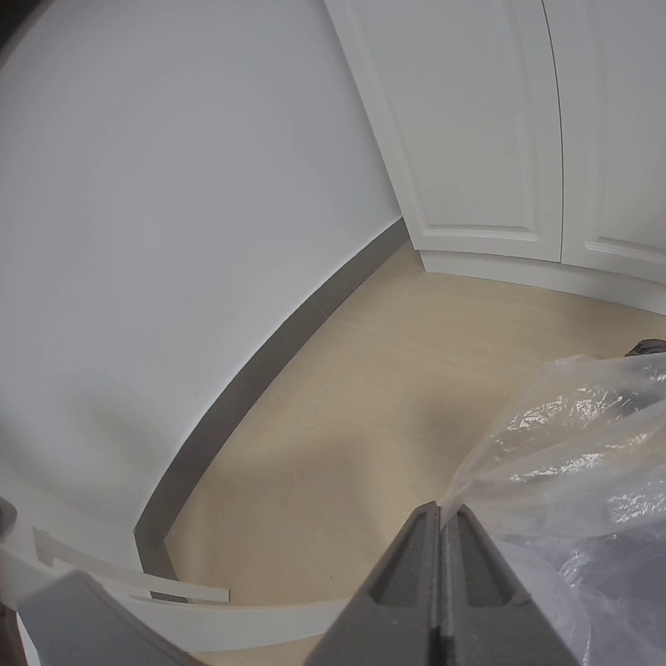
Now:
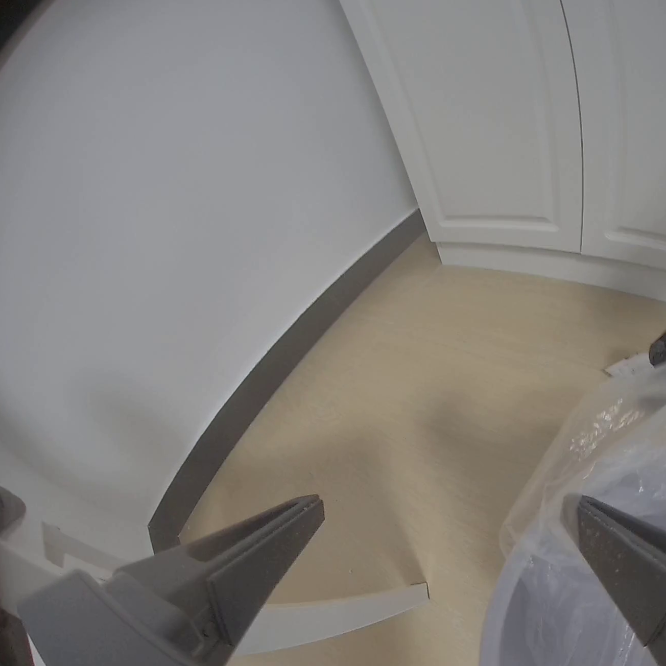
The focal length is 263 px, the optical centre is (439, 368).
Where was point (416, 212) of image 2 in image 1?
[400, 220]
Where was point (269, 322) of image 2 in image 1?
[253, 328]
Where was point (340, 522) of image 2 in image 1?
[320, 528]
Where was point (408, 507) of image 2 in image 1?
[385, 514]
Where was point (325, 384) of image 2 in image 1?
[307, 391]
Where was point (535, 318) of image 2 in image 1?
[514, 327]
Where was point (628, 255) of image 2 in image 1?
[607, 264]
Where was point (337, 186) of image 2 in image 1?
[323, 193]
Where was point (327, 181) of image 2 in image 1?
[312, 188]
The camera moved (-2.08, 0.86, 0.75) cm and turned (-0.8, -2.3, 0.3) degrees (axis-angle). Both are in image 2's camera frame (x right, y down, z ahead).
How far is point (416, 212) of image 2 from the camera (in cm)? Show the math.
Match in image 1: (400, 220)
Lens distortion: too large to triangulate
Estimated depth ~ 87.9 cm
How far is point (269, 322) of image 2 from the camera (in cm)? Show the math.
Match in image 1: (253, 328)
Lens distortion: too large to triangulate
Estimated depth ~ 58.2 cm
